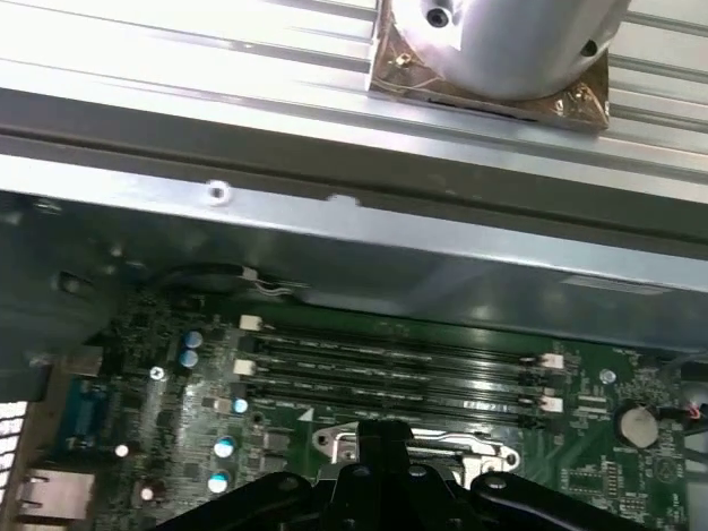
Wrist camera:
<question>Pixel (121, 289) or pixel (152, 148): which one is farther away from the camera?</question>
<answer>Pixel (121, 289).</answer>
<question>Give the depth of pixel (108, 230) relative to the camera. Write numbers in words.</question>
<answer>One hundred thirty-eight millimetres.</answer>
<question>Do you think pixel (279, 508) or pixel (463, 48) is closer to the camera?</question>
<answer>Pixel (279, 508).</answer>
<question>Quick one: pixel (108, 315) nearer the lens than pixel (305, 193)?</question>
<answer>Nope.</answer>
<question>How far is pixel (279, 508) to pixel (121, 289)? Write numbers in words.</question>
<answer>One hundred sixteen millimetres.</answer>
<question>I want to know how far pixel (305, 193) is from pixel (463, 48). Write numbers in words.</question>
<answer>Two hundred twenty-four millimetres.</answer>
